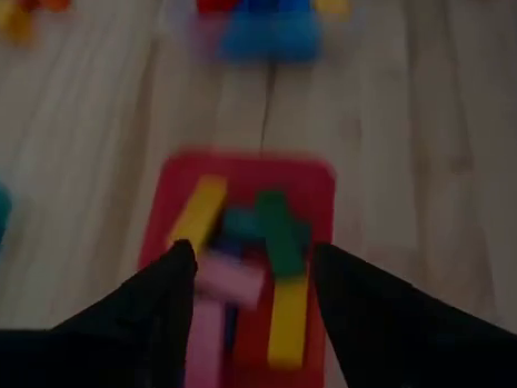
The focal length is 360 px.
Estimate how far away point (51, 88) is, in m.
0.412
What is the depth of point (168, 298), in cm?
7.1
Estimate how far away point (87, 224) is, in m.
0.334
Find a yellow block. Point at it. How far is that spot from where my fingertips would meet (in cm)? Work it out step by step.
Where the fingertips would meet: pixel (259, 262), depth ~ 11.0 cm
Yellow block: pixel (286, 341), depth ~ 25.2 cm
Forward = object depth - fingertip depth = 25.2 - 11.0 = 14.2 cm
Right of the fingertips ~ 3.2 cm
Down from the fingertips ~ 8.1 cm
Distance = sqrt(forward**2 + right**2 + down**2) = sqrt(14.2**2 + 3.2**2 + 8.1**2) = 16.7 cm
